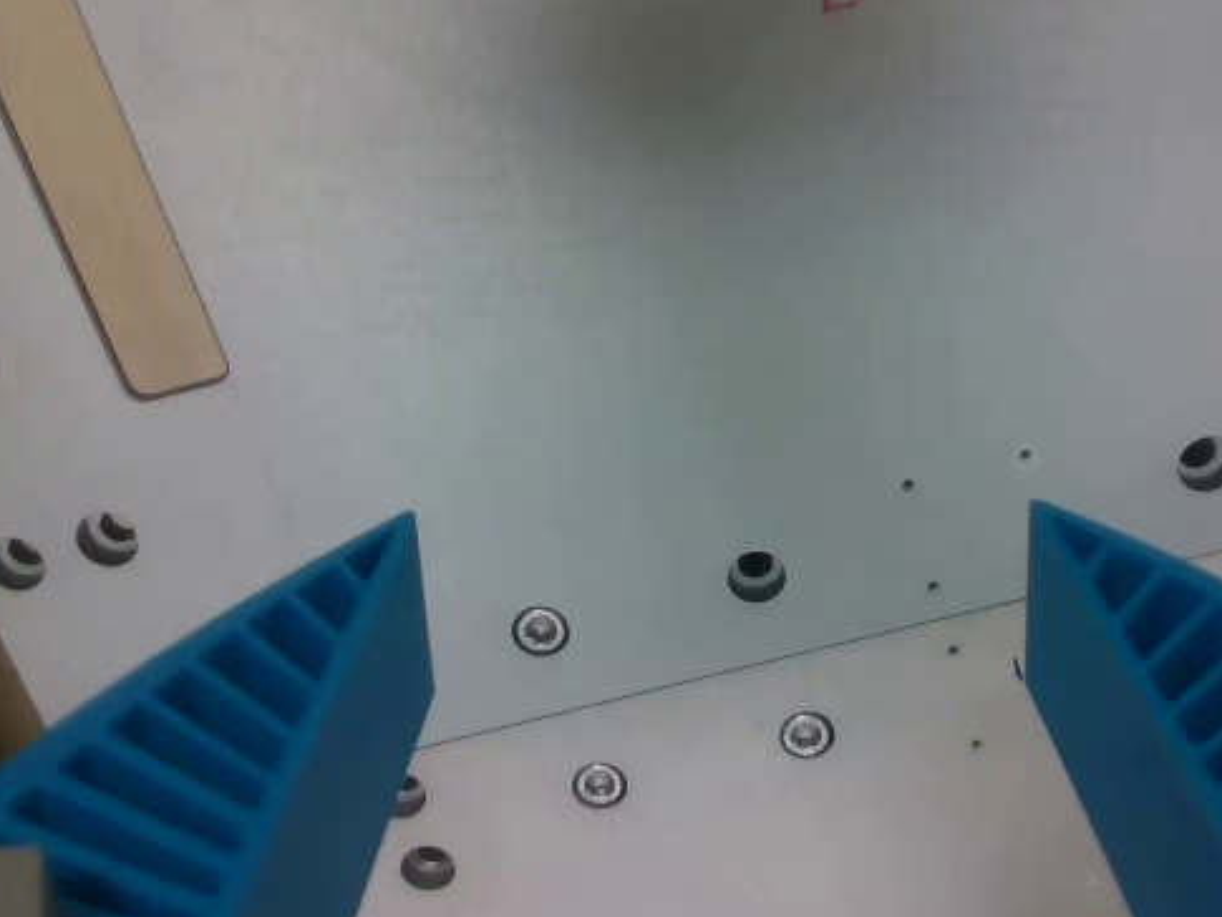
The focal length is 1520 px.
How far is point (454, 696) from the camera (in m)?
0.38
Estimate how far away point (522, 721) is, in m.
0.38
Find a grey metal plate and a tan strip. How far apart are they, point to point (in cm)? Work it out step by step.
Grey metal plate: at (729, 243), depth ≈ 33.2 cm
Tan strip: at (74, 117), depth ≈ 31.7 cm
Difference in the image plane ≈ 13.8 cm
Depth difference = 33.2 − 31.7 = 1.5 cm
Distance = √(difference in the image plane² + depth difference²) = √(13.8² + 1.5²) = 13.9 cm
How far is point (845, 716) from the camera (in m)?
0.39
